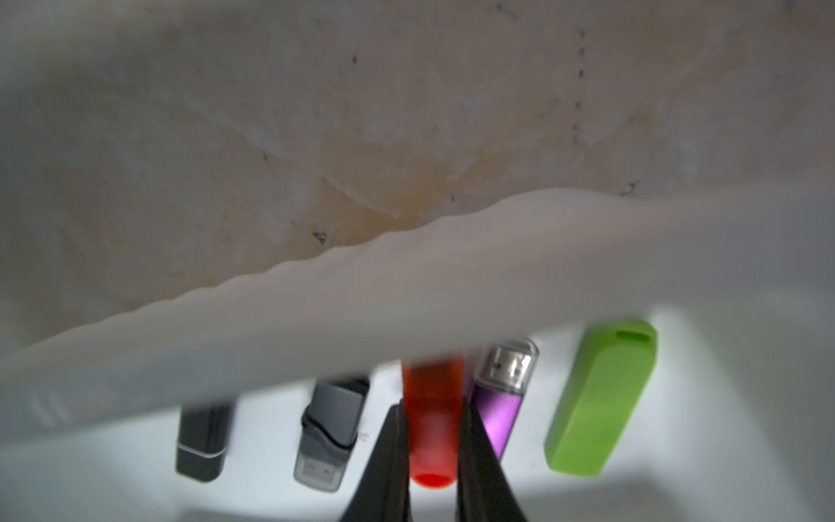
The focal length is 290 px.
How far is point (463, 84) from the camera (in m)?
0.07
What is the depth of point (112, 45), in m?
0.08
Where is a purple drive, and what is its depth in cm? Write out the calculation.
Pixel: (499, 412)
Edges: (473, 384), (521, 402)
Size in pixels = sqrt((521 - 473)^2 + (402 - 384)^2) = 51 px
Real size: about 1.7 cm
Distance from the camera = focal length * real size / size in pixels = 290 * 1.7 / 51 = 9.7 cm
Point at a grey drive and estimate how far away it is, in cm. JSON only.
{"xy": [332, 433], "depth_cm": 10.8}
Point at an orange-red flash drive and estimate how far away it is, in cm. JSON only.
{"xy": [434, 445], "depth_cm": 8.1}
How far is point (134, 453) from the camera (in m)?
0.13
